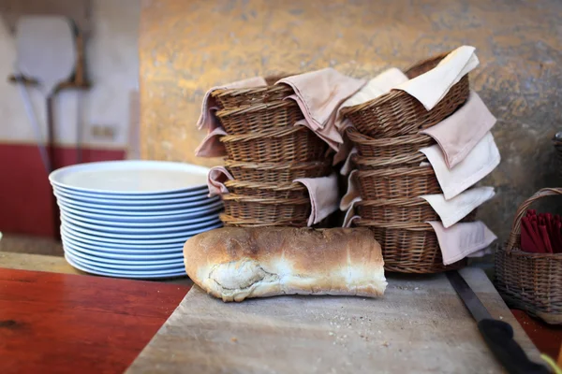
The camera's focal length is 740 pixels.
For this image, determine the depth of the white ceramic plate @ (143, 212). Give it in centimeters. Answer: 128.9 cm
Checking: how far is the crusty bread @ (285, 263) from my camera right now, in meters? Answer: 1.187 m
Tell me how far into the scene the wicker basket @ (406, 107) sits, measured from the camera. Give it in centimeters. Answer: 118.8 cm
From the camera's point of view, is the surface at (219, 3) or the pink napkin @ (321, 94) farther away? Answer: The surface at (219, 3)
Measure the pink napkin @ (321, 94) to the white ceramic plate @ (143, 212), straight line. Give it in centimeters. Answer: 37.1 cm
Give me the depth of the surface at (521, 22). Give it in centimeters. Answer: 140.6 cm
